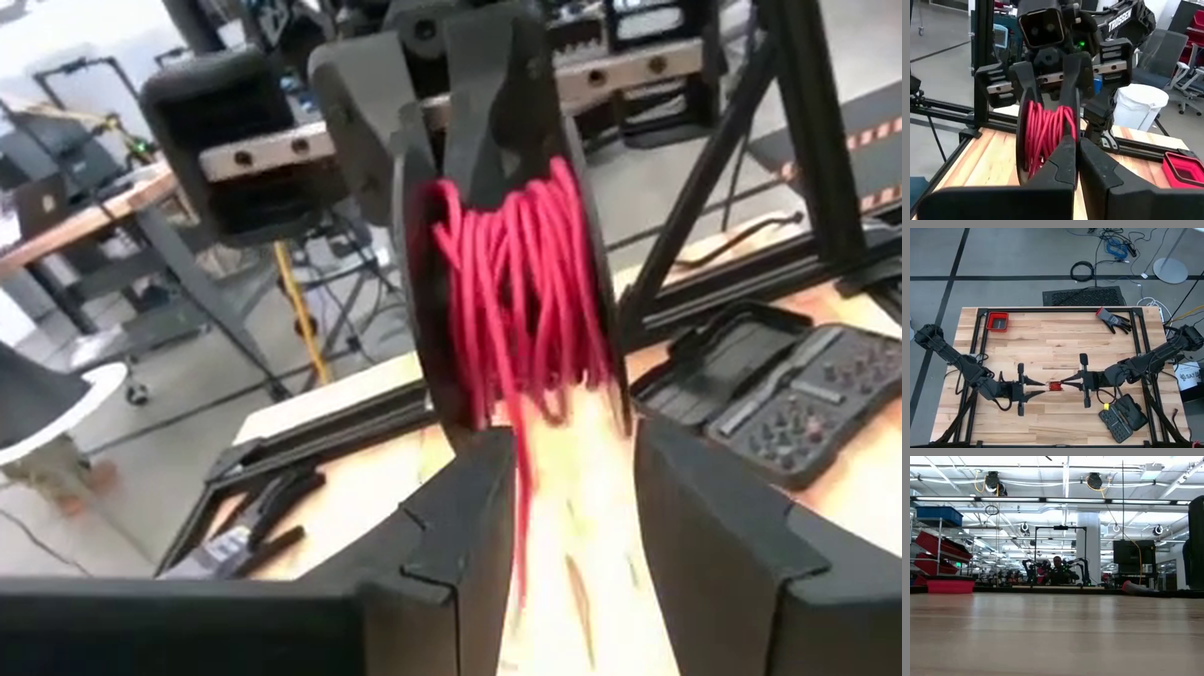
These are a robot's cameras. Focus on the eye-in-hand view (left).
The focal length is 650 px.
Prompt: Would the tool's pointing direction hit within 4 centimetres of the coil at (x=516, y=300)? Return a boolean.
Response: true

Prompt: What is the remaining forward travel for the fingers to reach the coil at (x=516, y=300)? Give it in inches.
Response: 1 inch

